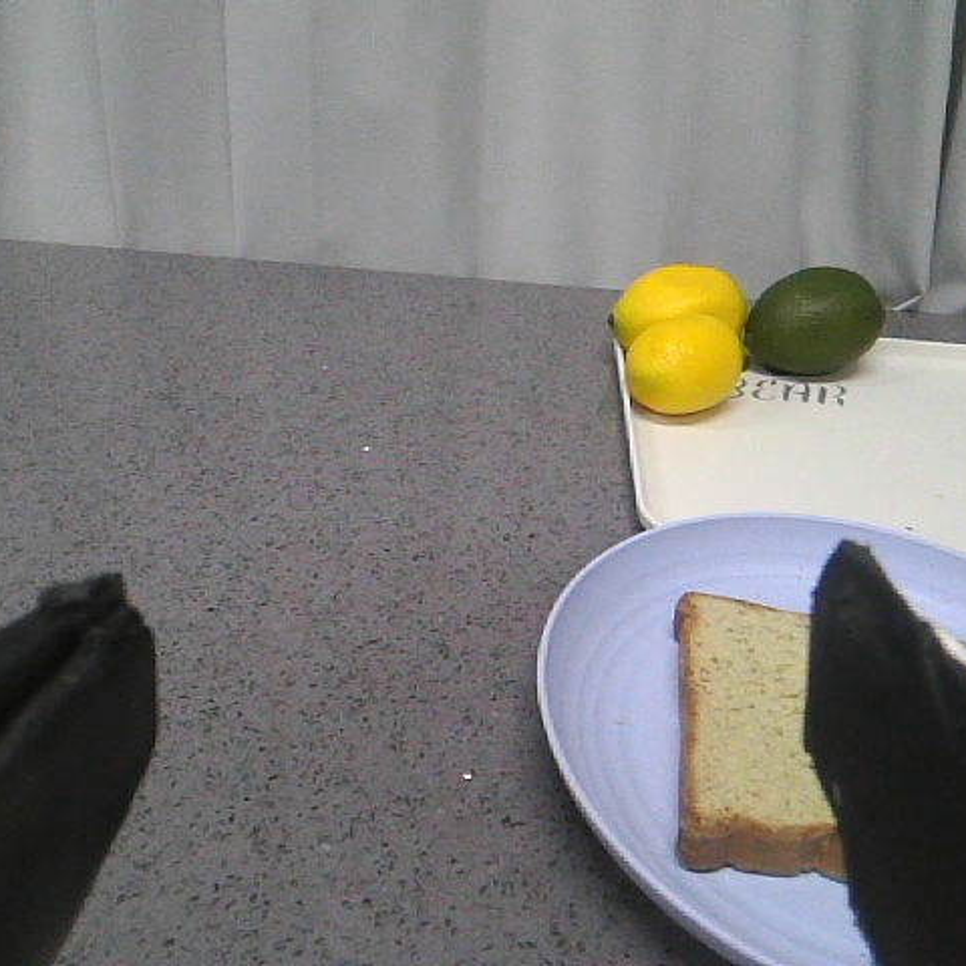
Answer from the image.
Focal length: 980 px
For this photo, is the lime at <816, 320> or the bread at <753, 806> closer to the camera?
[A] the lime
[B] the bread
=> B
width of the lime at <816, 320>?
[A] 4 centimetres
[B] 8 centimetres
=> B
